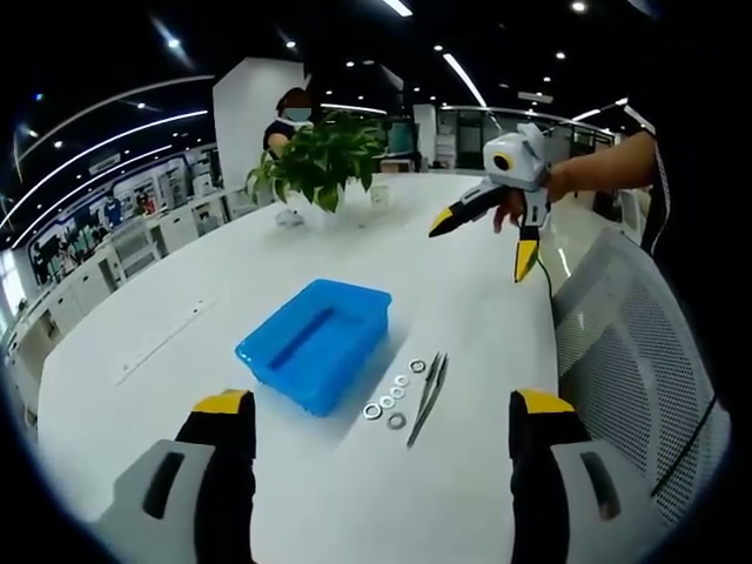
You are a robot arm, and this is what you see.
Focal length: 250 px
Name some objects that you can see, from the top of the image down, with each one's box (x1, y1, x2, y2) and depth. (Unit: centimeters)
1. green potted plant: [246, 112, 384, 213], 52.4 cm
2. white cabinet: [160, 206, 199, 254], 184.4 cm
3. blue plastic tray: [235, 280, 391, 416], 30.8 cm
4. metal tweezers: [407, 352, 448, 449], 25.9 cm
5. metal washer: [409, 358, 427, 374], 27.4 cm
6. metal washer: [363, 403, 383, 421], 22.7 cm
7. metal washer: [387, 412, 407, 430], 21.5 cm

